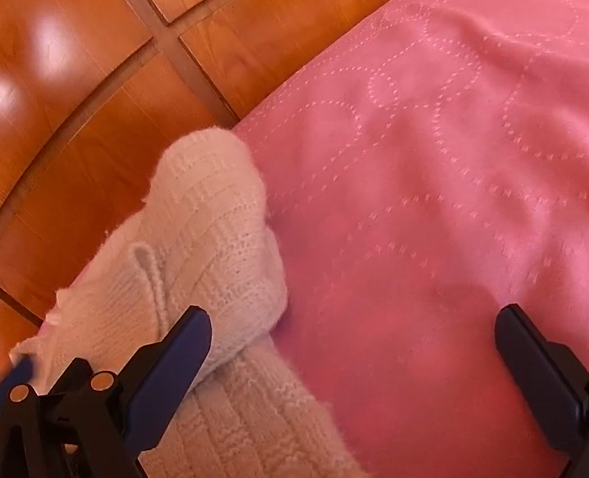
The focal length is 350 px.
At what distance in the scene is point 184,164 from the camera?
15.4 centimetres

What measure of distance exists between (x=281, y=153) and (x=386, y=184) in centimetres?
10.4

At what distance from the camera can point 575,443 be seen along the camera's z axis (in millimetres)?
49

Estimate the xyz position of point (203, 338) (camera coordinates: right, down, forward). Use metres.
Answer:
(-0.031, 0.033, 0.111)

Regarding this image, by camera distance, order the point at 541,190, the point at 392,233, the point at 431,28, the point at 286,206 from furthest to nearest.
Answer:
the point at 431,28, the point at 286,206, the point at 392,233, the point at 541,190

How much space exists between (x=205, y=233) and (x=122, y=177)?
11.94 inches

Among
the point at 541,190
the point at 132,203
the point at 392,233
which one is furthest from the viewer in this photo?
the point at 132,203

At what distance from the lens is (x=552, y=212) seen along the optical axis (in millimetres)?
108

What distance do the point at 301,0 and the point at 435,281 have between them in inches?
16.96

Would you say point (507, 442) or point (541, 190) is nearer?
point (507, 442)

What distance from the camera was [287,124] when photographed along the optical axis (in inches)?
10.94

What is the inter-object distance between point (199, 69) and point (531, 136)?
14.46 inches

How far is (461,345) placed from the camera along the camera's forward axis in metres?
0.103

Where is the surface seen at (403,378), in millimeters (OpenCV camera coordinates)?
(36, 49, 108)

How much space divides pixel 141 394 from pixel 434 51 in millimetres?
288

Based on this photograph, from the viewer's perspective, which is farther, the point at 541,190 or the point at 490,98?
the point at 490,98

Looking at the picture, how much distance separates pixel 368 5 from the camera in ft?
1.423

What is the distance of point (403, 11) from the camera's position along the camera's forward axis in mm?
321

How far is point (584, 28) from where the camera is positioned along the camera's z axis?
0.149m

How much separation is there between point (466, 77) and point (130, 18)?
35.6 centimetres

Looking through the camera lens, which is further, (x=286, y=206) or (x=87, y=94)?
(x=87, y=94)

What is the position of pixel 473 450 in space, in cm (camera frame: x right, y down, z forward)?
(5.0, 6.5, 8.0)

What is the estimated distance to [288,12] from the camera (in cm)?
38.9
